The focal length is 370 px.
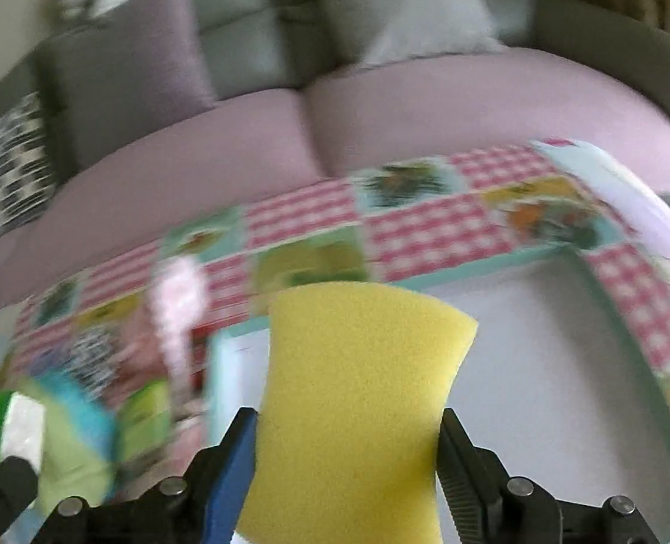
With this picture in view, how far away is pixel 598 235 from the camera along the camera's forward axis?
0.285 m

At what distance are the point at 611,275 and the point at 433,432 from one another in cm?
26.3

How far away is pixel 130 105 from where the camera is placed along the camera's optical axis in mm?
716

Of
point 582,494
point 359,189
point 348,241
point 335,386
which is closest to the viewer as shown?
point 335,386

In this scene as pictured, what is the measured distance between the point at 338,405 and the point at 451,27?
88.5cm

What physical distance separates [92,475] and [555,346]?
0.340m

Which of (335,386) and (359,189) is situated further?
(359,189)

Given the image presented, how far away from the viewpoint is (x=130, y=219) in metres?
0.515

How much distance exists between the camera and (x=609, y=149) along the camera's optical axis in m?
0.467

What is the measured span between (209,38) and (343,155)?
2.103ft

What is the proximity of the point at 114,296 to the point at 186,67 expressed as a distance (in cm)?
60.9

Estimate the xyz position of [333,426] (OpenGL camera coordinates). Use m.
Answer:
(-0.001, -0.046, -0.104)

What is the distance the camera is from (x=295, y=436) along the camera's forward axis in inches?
4.10

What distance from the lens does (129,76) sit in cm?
67.5

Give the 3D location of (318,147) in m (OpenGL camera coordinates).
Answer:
(-0.027, 0.207, -0.585)

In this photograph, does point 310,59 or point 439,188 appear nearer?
point 439,188

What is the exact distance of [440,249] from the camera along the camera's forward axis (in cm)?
32.2

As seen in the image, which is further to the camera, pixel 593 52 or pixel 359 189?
pixel 593 52

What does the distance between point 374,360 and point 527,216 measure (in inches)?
11.32

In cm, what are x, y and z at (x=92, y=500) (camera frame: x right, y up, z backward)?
(-17.8, -15.6, -18.2)

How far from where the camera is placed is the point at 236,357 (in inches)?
11.07

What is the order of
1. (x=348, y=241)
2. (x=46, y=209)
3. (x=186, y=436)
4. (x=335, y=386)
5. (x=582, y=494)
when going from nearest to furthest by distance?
(x=335, y=386) → (x=582, y=494) → (x=186, y=436) → (x=348, y=241) → (x=46, y=209)

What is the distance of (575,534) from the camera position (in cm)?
5.2
